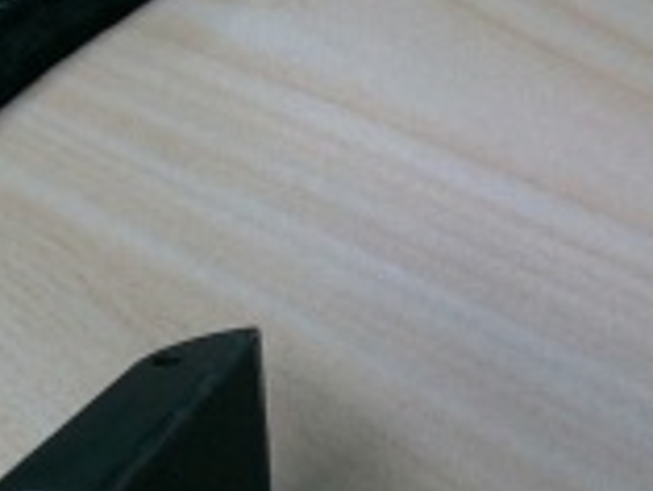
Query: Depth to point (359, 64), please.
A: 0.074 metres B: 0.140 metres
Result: B: 0.140 metres
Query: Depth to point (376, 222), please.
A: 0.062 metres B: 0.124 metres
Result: B: 0.124 metres
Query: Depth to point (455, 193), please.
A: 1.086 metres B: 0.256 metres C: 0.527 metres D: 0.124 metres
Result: D: 0.124 metres
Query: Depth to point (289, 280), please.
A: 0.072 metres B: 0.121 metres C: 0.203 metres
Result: B: 0.121 metres
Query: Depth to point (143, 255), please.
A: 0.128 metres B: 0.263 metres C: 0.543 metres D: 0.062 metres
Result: A: 0.128 metres
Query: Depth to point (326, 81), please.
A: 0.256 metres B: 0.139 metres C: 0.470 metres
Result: B: 0.139 metres
